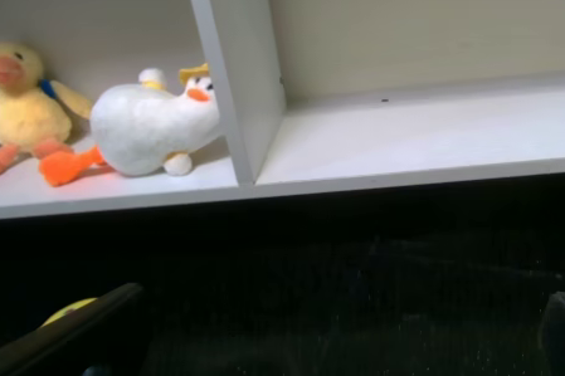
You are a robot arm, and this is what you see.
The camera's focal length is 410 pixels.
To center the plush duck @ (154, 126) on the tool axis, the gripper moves 15.3 centimetres left and 4.8 centimetres down.
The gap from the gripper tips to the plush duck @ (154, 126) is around 27.2 centimetres.
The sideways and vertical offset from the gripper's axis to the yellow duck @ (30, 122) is 31.4 centimetres left and 7.6 centimetres down.
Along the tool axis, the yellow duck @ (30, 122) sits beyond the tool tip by 29.4 centimetres.
